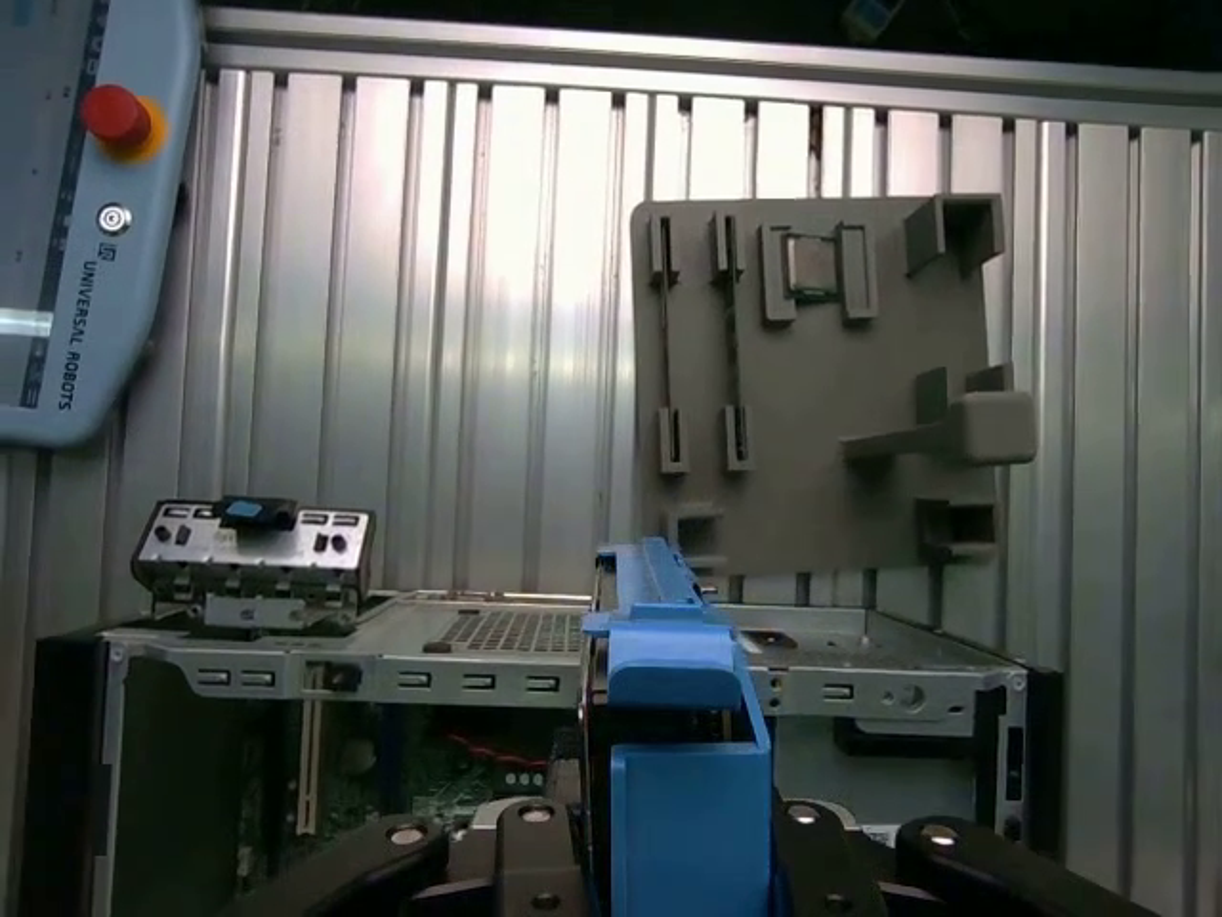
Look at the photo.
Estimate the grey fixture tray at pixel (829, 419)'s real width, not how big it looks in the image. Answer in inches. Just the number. 8.0
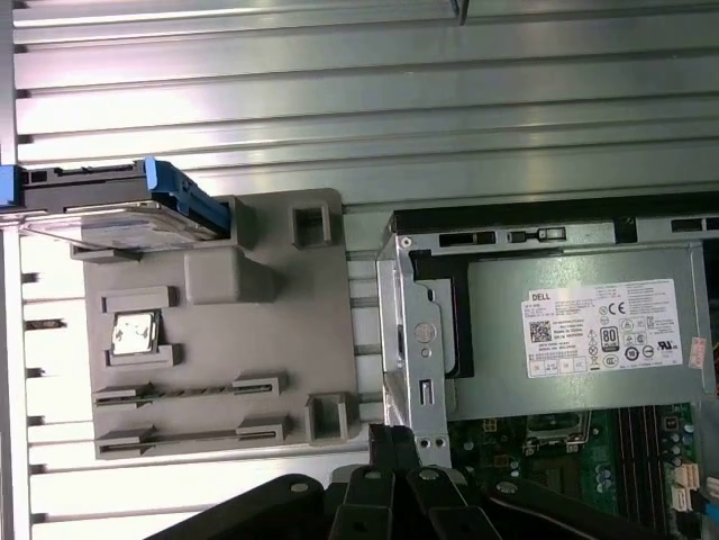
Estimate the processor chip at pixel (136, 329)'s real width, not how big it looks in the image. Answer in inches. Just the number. 1.4
